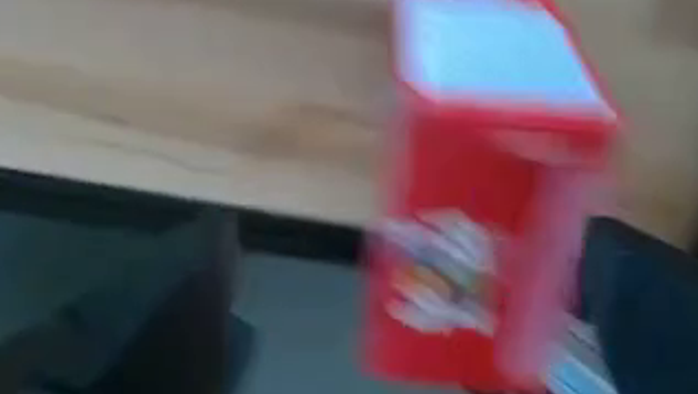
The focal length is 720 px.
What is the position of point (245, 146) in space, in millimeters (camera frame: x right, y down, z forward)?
(-41, -20, 279)

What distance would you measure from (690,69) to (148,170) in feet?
0.69

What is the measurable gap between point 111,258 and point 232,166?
0.07m

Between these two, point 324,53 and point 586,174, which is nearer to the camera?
point 586,174

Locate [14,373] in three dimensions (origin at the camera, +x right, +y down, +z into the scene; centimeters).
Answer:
(-2.9, 1.5, 6.3)

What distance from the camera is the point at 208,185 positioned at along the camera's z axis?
0.958ft

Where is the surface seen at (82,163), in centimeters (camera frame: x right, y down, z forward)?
(-10.9, -1.4, 29.1)

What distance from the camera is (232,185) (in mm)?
291

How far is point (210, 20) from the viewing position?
0.25 meters

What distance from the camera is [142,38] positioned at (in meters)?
0.26

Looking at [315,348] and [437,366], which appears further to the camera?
[315,348]

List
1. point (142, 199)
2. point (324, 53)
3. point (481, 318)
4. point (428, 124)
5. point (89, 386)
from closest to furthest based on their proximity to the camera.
point (89, 386) → point (428, 124) → point (481, 318) → point (324, 53) → point (142, 199)

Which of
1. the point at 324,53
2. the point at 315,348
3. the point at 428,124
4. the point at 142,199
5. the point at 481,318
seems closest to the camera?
the point at 428,124

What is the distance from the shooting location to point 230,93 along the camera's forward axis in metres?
0.27

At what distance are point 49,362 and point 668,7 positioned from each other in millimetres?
230

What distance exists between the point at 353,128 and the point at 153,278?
0.628ft

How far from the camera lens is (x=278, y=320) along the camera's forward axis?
0.32 meters

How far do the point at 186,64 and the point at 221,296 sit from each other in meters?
0.18

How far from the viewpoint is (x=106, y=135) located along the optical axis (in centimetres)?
28.2

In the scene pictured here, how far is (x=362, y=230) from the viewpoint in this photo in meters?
0.30

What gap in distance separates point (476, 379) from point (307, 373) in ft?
0.62

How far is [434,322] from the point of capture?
0.500 ft

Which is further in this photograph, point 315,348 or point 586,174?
point 315,348
